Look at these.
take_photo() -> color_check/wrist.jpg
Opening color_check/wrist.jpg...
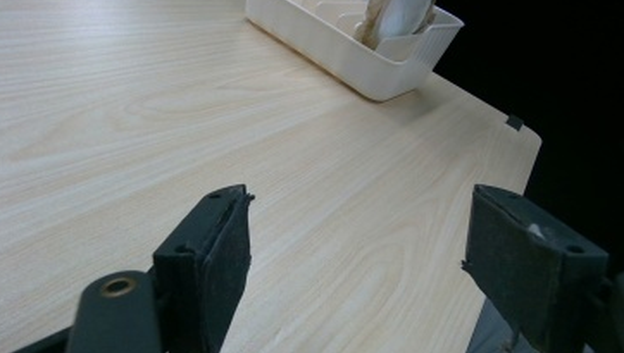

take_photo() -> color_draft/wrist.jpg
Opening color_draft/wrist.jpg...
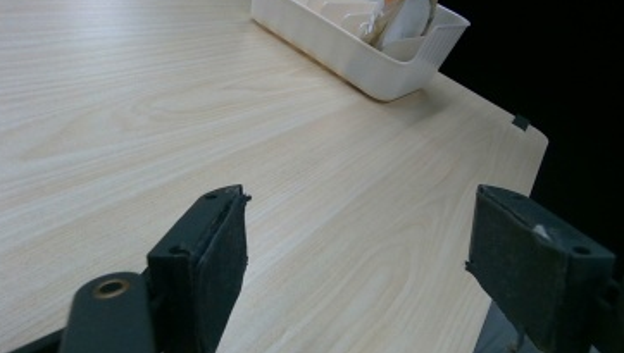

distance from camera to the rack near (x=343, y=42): 386mm
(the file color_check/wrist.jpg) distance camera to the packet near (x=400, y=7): 366mm
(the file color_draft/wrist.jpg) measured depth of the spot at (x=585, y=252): 67mm
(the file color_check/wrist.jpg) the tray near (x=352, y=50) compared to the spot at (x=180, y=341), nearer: the spot at (x=180, y=341)
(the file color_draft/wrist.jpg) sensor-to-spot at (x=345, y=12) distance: 447mm
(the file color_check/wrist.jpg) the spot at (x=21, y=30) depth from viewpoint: 297mm
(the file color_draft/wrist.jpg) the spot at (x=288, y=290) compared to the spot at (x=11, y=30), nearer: the spot at (x=288, y=290)
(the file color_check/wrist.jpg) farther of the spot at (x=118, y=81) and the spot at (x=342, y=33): the spot at (x=342, y=33)
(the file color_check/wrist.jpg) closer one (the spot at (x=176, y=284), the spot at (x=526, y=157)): the spot at (x=176, y=284)
